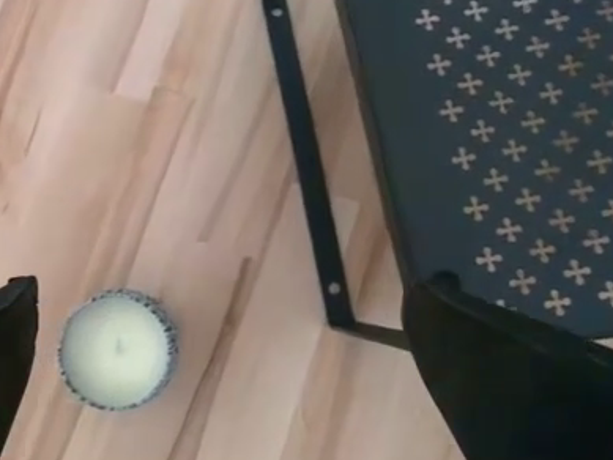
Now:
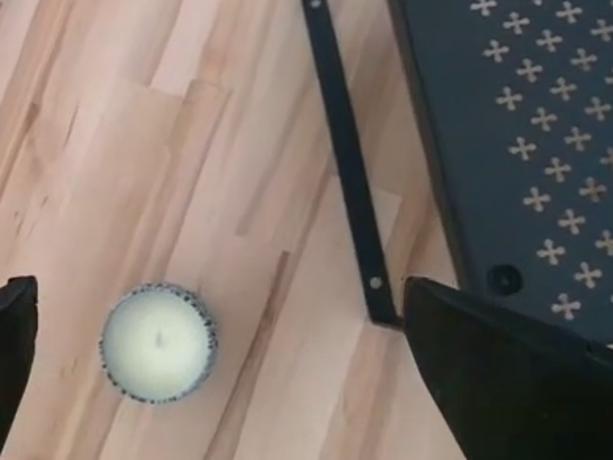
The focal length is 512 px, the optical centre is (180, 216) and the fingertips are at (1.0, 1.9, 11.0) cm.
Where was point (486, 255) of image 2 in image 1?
[429, 262]
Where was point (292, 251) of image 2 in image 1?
[254, 257]
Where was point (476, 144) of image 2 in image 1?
[421, 154]
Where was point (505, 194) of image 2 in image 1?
[447, 203]
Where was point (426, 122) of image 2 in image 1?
[373, 132]
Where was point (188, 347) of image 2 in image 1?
[148, 354]
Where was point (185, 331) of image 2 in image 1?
[145, 338]
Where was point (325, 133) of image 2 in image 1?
[286, 140]
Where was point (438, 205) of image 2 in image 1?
[385, 214]
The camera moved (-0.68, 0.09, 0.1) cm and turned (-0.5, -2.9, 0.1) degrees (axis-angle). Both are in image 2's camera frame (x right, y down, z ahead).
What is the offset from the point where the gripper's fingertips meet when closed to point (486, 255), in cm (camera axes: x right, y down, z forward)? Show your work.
In image 1: (429, 262)
Lens distortion: small
Corrected for the turn = (429, 262) rotated by (0.5, 2.9, -0.1) degrees = (462, 258)
Parallax in x = 462 - 486 = -24 px
Pixels from centre = 462 - 180 = 282 px
Depth = (focal length · move right - pixels from centre · move ahead) / parallax = (512 · (-0.68) - 282 · 0.1) / (-24) = (-348.16 - 28.2) / (-24) = -376.36 / (-24) = 15.7 cm
Right of the camera = (x - centre x) · depth / focal length = (486 - 180) · 15.7 / 512 = 9.4 cm
Down from the camera = (y - centre y) · depth / focal length = (255 - 216) · 15.7 / 512 = 1.2 cm
Offset = (right, down, depth) - fingertips = (9.4, 1.2, 15.7) - (1.0, 1.9, 11.0) = (8.4, -0.7, 4.7) cm
If I closed now, would that point be between the fingertips? no
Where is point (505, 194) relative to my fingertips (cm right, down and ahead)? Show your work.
In image 1: (447, 203)
Lens distortion: small
Corrected for the turn = (447, 203) rotated by (0.5, 2.9, -0.1) degrees = (481, 198)
Parallax in x = 481 - 505 = -24 px
Pixels from centre = 481 - 180 = 301 px
Depth = (focal length · move right - pixels from centre · move ahead) / parallax = (512 · (-0.68) - 301 · 0.1) / (-24) = (-348.16 - 30.1) / (-24) = -378.26 / (-24) = 15.8 cm
Right of the camera = (x - centre x) · depth / focal length = (505 - 180) · 15.8 / 512 = 10.0 cm
Down from the camera = (y - centre y) · depth / focal length = (194 - 216) · 15.8 / 512 = -0.7 cm
Offset = (right, down, depth) - fingertips = (10.0, -0.7, 15.8) - (1.0, 1.9, 11.0) = (9.0, -2.6, 4.8) cm
If I closed now, would that point be between the fingertips? no
